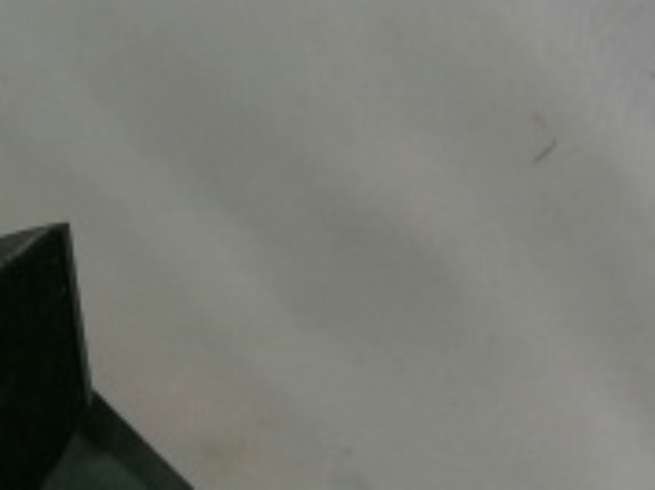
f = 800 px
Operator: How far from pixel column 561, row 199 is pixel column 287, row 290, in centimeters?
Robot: 5.3 cm or so.
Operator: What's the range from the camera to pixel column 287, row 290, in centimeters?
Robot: It's about 15.0 cm away.
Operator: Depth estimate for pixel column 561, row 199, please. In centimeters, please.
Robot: Maybe 14.2 cm.
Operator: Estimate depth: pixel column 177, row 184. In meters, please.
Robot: Close to 0.146 m.
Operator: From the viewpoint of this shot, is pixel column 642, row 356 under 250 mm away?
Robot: yes
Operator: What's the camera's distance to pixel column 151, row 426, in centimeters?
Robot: 16.0 cm or so.
